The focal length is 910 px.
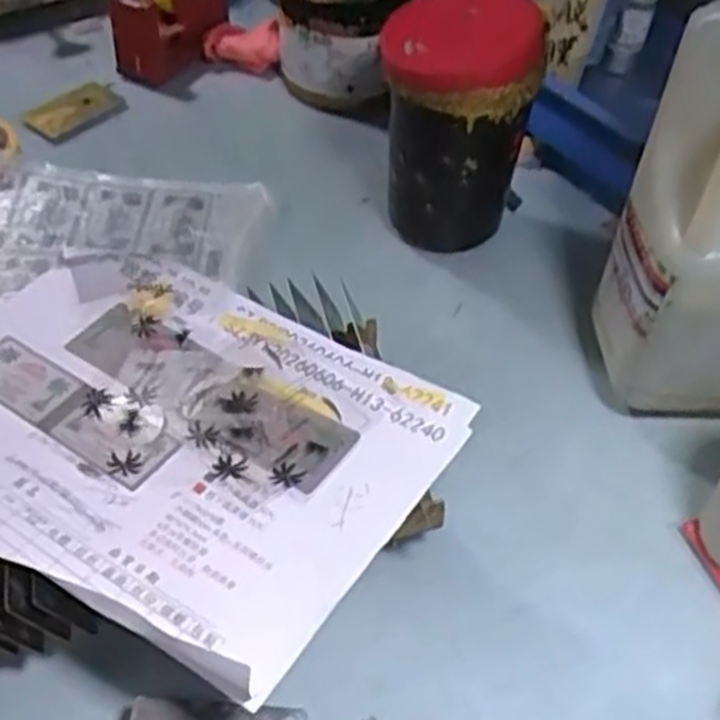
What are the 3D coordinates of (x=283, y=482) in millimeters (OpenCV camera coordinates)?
(-42, 67, 494)

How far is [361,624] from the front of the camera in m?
0.528

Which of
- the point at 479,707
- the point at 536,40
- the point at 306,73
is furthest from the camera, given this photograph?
the point at 306,73

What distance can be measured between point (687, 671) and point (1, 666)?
0.394 metres

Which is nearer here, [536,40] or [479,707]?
[479,707]

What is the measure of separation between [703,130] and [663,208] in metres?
0.053

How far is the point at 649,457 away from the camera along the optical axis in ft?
2.071

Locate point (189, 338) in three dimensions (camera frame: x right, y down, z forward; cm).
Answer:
(-10.7, -1.3, 57.6)

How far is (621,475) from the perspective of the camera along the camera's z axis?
24.47 inches

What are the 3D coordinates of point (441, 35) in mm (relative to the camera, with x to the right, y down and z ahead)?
(58, -230, 662)

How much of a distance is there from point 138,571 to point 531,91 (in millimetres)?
431

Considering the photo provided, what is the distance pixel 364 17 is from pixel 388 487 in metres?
0.499

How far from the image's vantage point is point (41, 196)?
81.3 cm

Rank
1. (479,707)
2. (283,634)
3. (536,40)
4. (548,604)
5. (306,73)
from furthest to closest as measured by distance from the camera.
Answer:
(306,73) > (536,40) > (548,604) > (479,707) > (283,634)

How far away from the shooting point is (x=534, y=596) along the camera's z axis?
55.1cm

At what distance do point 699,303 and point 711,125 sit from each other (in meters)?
0.105

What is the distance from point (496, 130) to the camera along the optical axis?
677 millimetres

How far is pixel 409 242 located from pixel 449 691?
38.5 centimetres

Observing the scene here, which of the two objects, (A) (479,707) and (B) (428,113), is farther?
(B) (428,113)

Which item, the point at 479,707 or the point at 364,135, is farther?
the point at 364,135

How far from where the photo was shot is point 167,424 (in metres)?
0.524

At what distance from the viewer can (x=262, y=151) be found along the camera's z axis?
33.82 inches

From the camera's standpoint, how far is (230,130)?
0.892m
